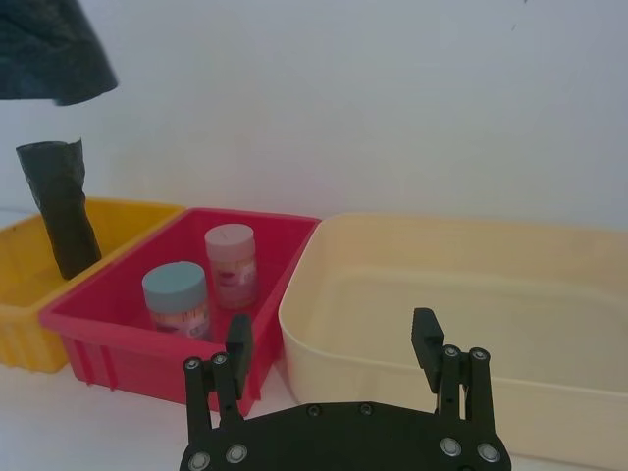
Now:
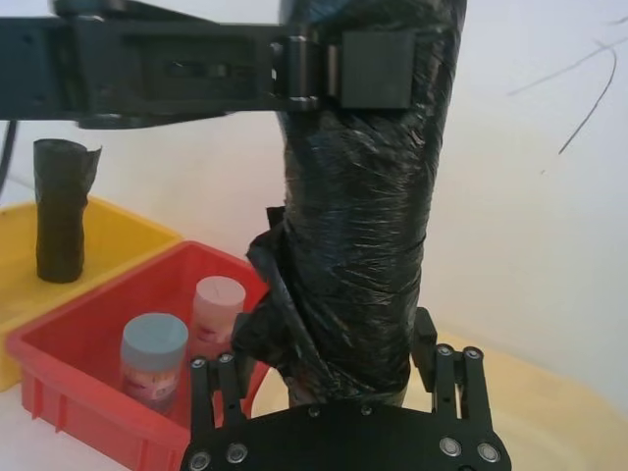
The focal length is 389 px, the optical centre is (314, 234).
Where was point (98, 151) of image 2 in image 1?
[78, 143]
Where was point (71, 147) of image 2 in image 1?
[51, 144]
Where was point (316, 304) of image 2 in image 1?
moved
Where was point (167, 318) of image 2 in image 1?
[181, 264]
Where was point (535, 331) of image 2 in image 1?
[553, 196]
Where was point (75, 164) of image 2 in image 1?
[59, 158]
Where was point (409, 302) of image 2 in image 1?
moved
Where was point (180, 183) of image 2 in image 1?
[168, 160]
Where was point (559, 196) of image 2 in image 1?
[539, 48]
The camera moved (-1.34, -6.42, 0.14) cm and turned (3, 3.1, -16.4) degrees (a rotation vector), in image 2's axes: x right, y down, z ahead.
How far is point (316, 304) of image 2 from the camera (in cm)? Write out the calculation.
Same point in image 1: it moved, so can't triangulate
Estimated depth ≈ 13.9 cm
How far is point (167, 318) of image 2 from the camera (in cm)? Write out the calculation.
Same point in image 1: (181, 264)
Lens distortion: small
Without the rotation = (181, 264) rotated by (-3, -3.1, 16.4) degrees = (151, 242)
Parallax in y = 242 − 318 = -76 px
Pixels from centre = 242 − 234 = 8 px
Depth = (focal length × move down − pixels from centre × move ahead) / parallax = (389 × (-6.42) − 8 × 0.14) / (-76) = (-2497.38 − 1.12) / (-76) = -2498.5 / (-76) = 32.9 cm
